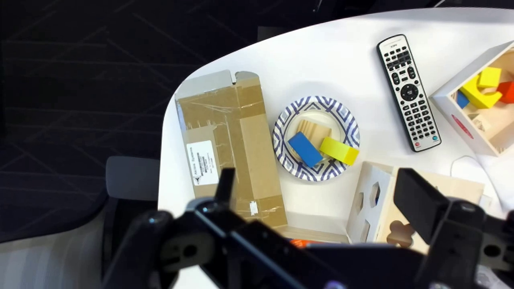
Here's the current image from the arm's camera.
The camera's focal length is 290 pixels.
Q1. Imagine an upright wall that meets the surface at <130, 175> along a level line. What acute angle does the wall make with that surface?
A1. about 89 deg

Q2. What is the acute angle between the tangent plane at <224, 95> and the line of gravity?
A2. about 83 deg

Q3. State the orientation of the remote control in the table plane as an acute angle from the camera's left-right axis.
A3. about 69 deg

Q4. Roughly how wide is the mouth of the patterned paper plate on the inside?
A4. about 0.14m

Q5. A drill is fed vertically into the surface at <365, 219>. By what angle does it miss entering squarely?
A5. about 90 deg

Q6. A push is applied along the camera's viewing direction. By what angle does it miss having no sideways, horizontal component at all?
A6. about 8 deg

